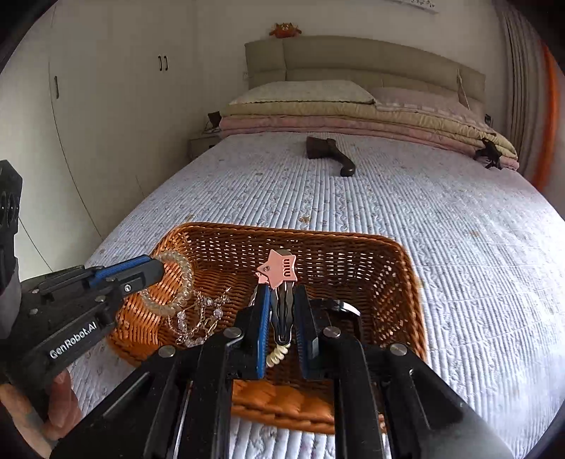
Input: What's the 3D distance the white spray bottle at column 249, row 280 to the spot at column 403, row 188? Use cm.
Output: I can't answer that: there isn't a white spray bottle in the photo.
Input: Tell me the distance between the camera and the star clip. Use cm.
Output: 12.3cm
